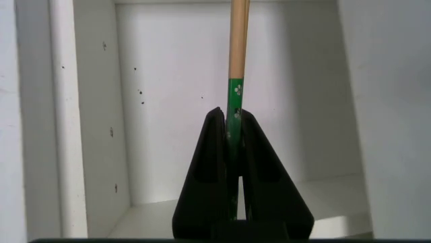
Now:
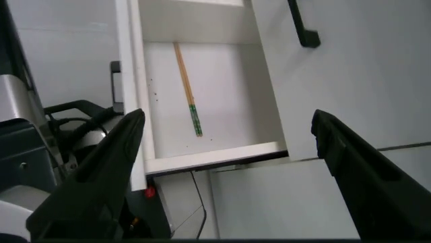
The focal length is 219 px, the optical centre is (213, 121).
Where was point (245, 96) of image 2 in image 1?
[289, 92]
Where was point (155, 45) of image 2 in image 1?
[138, 9]
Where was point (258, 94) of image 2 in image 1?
[313, 88]
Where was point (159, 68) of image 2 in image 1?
[147, 48]
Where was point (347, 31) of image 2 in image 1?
out of view
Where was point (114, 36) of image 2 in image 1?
out of view
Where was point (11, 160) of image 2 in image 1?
out of view
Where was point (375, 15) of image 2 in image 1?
out of view
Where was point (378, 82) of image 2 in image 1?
out of view
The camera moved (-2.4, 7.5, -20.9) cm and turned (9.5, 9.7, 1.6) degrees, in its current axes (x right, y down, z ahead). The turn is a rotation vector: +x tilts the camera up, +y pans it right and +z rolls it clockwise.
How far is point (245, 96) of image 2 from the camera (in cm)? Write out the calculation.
In image 1: (289, 92)
Lens distortion: small
With the camera's turn undone = (289, 92) rotated by (-9.5, -9.7, -1.6) degrees = (249, 128)
Disparity in y = 128 - 96 = 32 px
Pixels from centre = 128 - 121 = 7 px
Depth = (focal length · move down - pixels from centre · move ahead) / disparity = (219 · 7.5 - 7 · (-20.9)) / 32 = (1642.5 - (-146.3)) / 32 = 1788.8 / 32 = 55.9 cm
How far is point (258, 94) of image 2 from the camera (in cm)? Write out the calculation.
In image 1: (313, 88)
Lens distortion: small
With the camera's turn undone = (313, 88) rotated by (-9.5, -9.7, -1.6) degrees = (270, 123)
Disparity in y = 123 - 94 = 29 px
Pixels from centre = 123 - 121 = 2 px
Depth = (focal length · move down - pixels from centre · move ahead) / disparity = (219 · 7.5 - 2 · (-20.9)) / 29 = (1642.5 - (-41.8)) / 29 = 1684.3 / 29 = 58.1 cm
